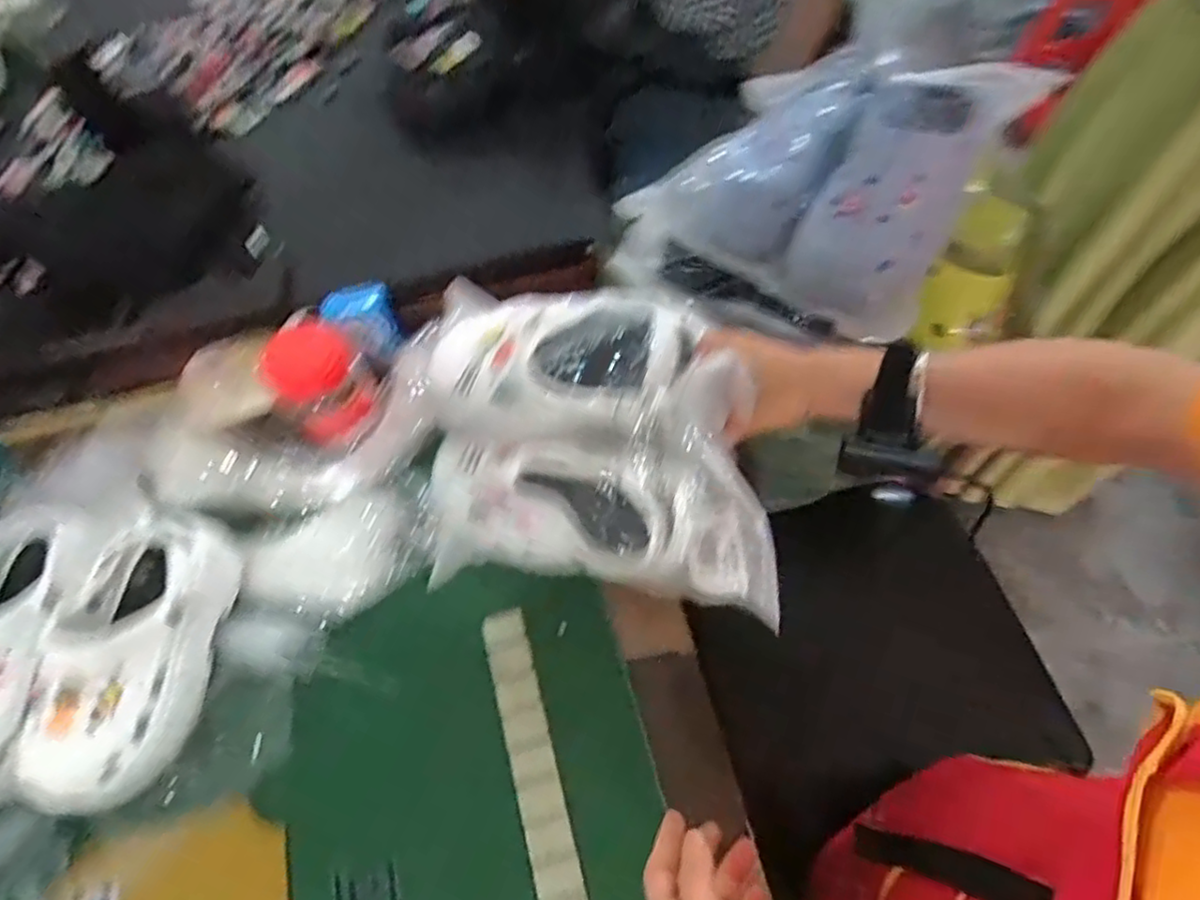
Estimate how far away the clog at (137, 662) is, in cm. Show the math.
Opposite edges: (83, 510), (83, 817)
Physical span ~ 28.1 cm
Span in the image = 817 - 510 = 307 px
Focal length ~ 660 px
Depth = focal length * physical span / span in the image = 660 * 28.1 / 307 = 60.4 cm
